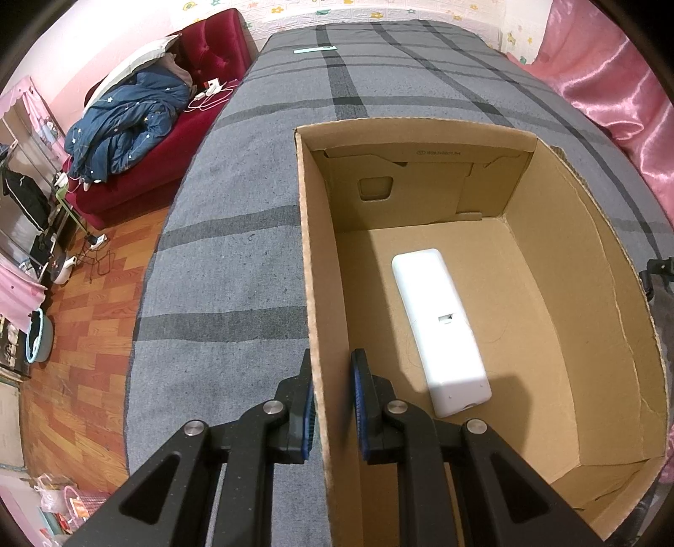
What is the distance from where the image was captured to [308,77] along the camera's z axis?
1.589 feet

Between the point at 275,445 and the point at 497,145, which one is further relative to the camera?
the point at 497,145

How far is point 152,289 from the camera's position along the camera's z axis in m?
0.241

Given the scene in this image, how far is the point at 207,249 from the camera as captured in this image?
0.827 ft

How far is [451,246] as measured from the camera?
22.8 cm

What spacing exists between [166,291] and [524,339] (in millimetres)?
352

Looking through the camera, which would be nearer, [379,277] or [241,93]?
[379,277]

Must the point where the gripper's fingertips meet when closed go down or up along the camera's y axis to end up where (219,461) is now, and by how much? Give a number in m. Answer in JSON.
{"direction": "down", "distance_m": 0.019}

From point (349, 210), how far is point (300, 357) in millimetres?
130

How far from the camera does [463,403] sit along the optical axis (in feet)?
0.498

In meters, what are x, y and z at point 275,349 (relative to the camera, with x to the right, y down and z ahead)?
(-0.045, 0.045, 0.197)

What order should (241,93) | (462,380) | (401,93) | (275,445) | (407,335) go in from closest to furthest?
(275,445) → (462,380) → (407,335) → (401,93) → (241,93)

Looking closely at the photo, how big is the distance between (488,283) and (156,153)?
1.292 m

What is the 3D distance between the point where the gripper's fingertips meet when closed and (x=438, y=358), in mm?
84

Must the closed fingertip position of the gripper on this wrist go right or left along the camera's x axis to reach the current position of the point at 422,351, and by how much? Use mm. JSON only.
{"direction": "right", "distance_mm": 65}

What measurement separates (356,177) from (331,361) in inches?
5.95

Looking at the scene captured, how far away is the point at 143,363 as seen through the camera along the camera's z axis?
202mm

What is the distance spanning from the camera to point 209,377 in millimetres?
190

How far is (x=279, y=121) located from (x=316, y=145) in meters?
0.286

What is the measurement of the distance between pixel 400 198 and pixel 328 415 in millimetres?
193

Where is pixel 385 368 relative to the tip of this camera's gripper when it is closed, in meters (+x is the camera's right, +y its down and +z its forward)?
(0.039, 0.023, 0.053)

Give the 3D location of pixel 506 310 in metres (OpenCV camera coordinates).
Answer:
(0.155, 0.017, 0.194)

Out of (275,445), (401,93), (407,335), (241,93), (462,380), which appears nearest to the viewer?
(275,445)

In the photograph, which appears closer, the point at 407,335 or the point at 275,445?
the point at 275,445

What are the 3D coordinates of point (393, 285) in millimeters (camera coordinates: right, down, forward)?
(51, -4, 214)

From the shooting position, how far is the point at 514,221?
0.724 ft

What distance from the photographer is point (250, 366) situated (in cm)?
19.2
